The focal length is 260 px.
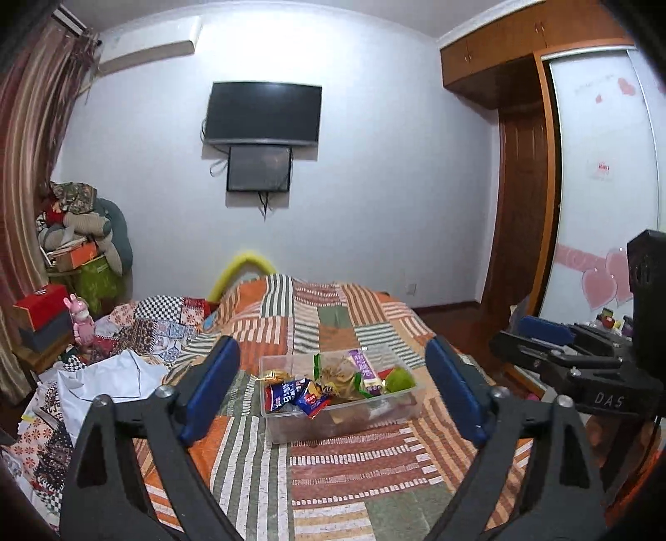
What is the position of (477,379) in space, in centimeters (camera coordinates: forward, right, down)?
(8.6, 5.9, 4.6)

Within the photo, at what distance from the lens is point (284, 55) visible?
1.29 meters

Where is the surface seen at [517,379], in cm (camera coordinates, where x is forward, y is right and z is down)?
(113.5, 110.3, 66.7)

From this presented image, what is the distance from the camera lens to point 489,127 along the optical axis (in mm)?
1862

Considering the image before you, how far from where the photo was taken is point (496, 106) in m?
1.68

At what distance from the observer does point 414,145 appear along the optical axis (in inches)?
68.00

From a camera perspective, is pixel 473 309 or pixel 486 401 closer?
pixel 486 401

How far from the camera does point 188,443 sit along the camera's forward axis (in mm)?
62

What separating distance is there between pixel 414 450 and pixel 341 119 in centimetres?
179.6

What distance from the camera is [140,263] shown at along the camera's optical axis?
4.631 ft

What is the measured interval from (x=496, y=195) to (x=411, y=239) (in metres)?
1.03

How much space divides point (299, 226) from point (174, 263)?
2.970 feet

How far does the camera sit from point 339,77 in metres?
1.44

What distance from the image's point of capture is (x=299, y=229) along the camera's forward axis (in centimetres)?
168.1

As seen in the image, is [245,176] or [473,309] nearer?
[245,176]

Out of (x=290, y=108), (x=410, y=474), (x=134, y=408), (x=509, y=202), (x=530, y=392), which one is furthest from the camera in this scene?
(x=509, y=202)

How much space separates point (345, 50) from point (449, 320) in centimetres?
238.0

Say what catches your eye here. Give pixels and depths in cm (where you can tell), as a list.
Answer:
- clear plastic box (345, 420)
- bed (333, 478): 25.1 cm
